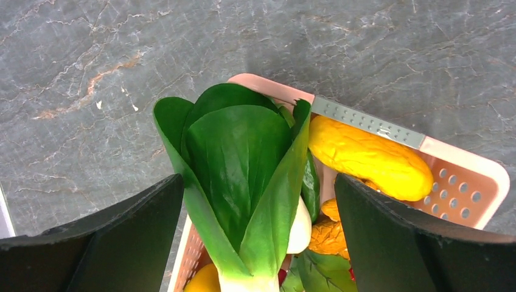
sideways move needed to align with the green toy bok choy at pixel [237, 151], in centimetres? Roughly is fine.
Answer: 1 left
